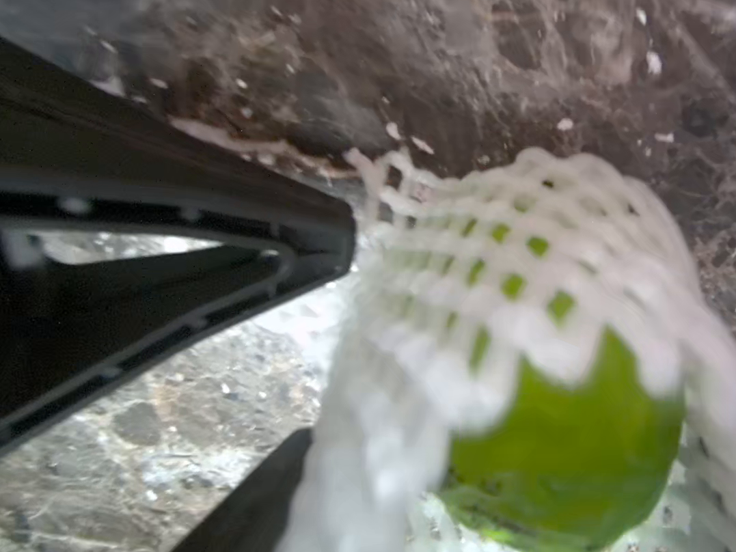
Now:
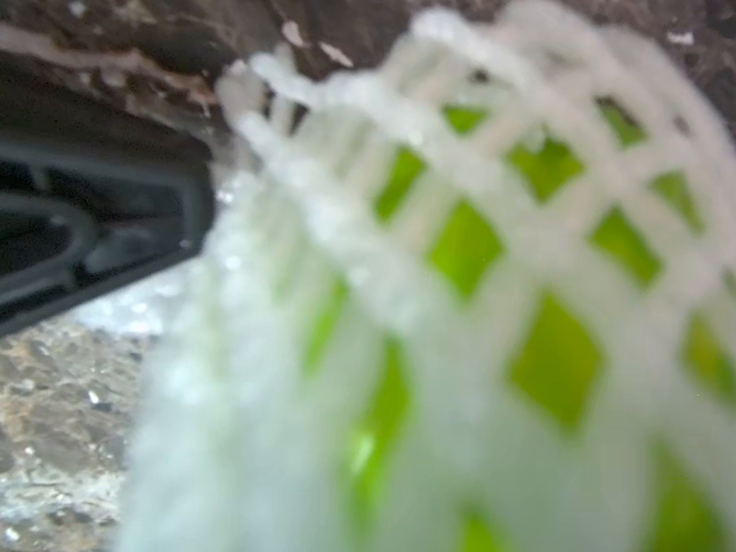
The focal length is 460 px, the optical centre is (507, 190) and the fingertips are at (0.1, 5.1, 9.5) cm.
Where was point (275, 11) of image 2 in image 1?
[382, 116]
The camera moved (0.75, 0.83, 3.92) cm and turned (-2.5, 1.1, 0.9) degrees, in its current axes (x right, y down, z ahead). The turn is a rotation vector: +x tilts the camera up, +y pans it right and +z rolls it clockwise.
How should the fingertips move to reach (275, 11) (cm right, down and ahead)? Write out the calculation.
In image 1: (382, 116)
Lens distortion: small
Corrected for the turn = (382, 116) rotated by (2.5, -1.1, -0.9) degrees = (370, 97)
Parallax in x = 370 − 275 = 95 px
Pixels from centre = 370 − 507 = -137 px
Depth = (focal length × move right − pixels from centre × move ahead) ÷ parallax = (460 × 0.75 − (-137) × 3.92) ÷ 95 = (345 − (-537.04)) ÷ 95 = 882.04 ÷ 95 = 9.3 cm
Right of the camera ≈ -4.7 cm
Down from the camera ≈ -3.4 cm
From the fingertips = (right, down, depth) − fingertips = (-4.7, -3.4, 9.3) − (0.1, 5.1, 9.5) = (-4.8, -8.5, -0.2) cm
Between the fingers? no
